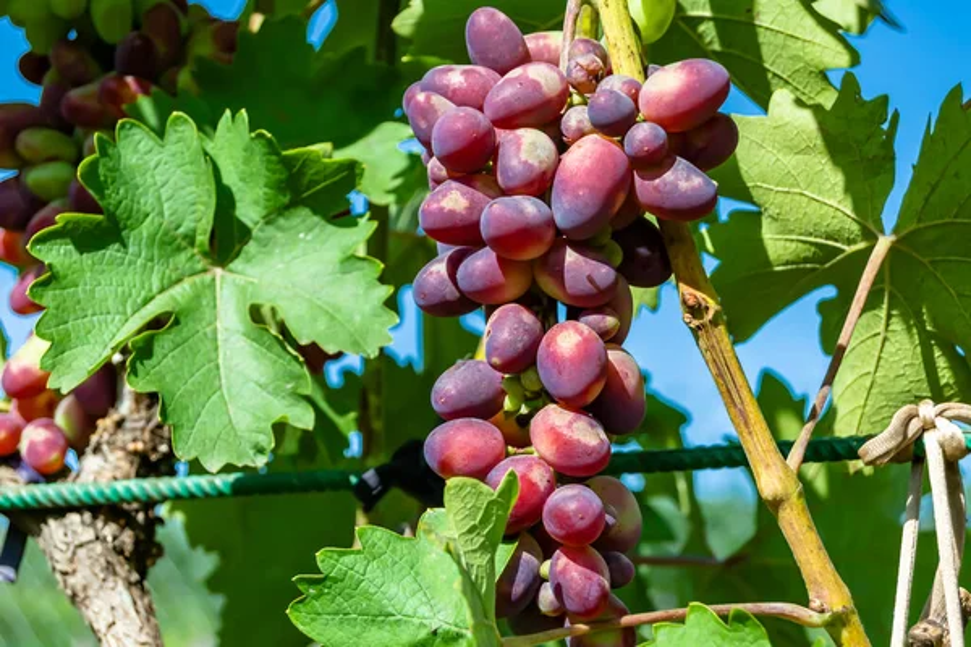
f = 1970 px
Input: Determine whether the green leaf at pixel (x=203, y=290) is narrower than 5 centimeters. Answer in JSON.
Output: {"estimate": false}
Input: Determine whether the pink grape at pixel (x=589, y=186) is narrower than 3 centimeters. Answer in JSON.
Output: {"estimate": true}
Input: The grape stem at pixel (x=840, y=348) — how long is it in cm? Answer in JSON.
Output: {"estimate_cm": 7.3}
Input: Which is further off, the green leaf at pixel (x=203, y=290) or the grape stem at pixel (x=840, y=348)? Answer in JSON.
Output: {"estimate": "green leaf"}
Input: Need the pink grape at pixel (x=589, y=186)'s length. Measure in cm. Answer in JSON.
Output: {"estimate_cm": 2.6}
